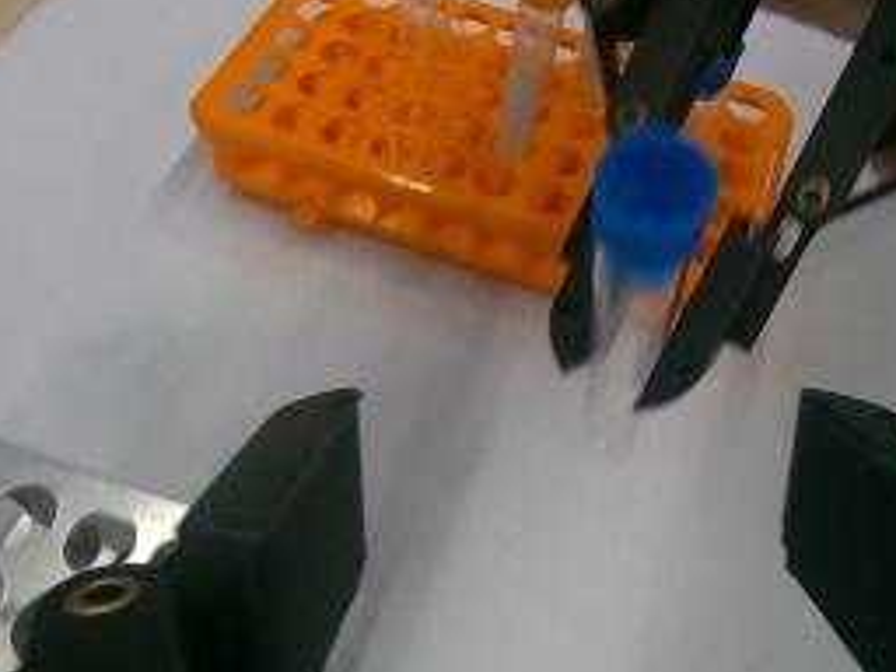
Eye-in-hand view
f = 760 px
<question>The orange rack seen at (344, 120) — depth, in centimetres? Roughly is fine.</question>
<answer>Around 32 centimetres.</answer>
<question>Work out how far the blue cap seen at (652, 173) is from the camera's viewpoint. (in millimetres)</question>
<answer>Around 103 millimetres.</answer>
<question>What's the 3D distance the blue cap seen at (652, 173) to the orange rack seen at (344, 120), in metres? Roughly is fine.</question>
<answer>Around 0.25 metres.</answer>
